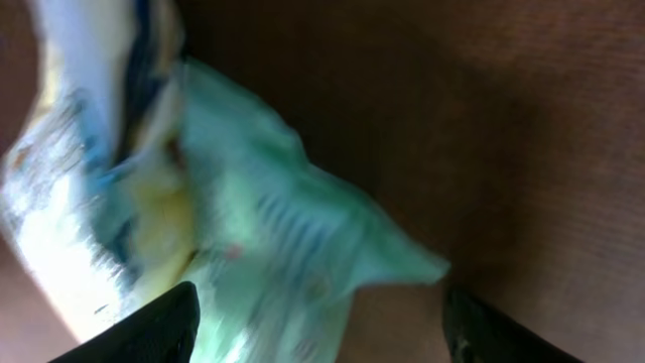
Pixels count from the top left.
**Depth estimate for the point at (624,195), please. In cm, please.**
Looking through the camera, the point at (624,195) is about 7.5 cm away.

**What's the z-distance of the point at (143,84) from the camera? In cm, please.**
Measured from the camera, the point at (143,84) is 8.6 cm away.

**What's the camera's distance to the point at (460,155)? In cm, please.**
The distance between the lens and the point at (460,155) is 9.1 cm.

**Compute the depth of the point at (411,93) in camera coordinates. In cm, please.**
The estimated depth of the point at (411,93) from the camera is 9.4 cm.

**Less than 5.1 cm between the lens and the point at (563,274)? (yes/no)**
no

